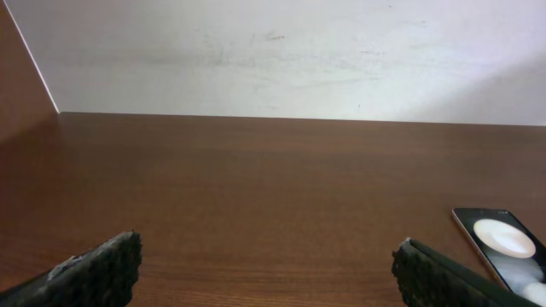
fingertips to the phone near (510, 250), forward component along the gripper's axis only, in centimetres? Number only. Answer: 14.9
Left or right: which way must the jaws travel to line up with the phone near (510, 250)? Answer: right
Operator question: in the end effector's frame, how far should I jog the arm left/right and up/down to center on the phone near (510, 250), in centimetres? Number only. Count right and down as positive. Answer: [25.5, 15.0]
